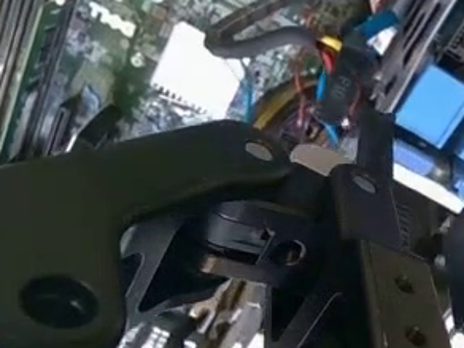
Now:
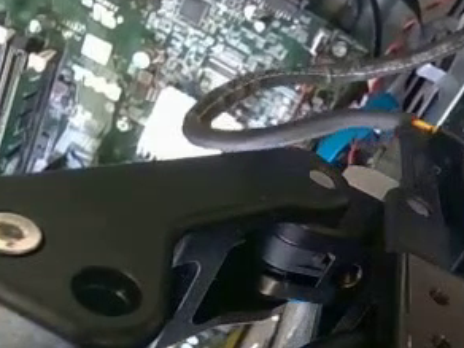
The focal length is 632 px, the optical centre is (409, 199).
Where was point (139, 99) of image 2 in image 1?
[152, 35]
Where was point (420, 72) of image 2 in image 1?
out of view
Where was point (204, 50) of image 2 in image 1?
out of view
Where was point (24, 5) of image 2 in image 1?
out of view
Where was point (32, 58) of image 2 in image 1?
out of view
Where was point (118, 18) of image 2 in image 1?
out of view
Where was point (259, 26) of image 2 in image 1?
out of view
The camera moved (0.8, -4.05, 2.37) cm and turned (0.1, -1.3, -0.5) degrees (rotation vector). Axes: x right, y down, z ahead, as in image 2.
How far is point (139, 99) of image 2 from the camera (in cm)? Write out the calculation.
In image 1: (152, 35)
Lens distortion: small
Without the rotation = (152, 35) rotated by (-0.1, 1.3, 0.5) degrees = (170, 35)
Parallax in y = 35 - 99 = -64 px
Pixels from centre = 35 - 199 = -164 px
Depth = (focal length * move down - pixels from centre * move ahead) / parallax = (632 * (-4.05) - (-164) * 2.37) / (-64) = (-2559.6 - (-388.68)) / (-64) = -2170.92 / (-64) = 33.9 cm
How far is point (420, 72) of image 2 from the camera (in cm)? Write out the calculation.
In image 1: out of view, so can't triangulate
Estimated depth: about 24.6 cm
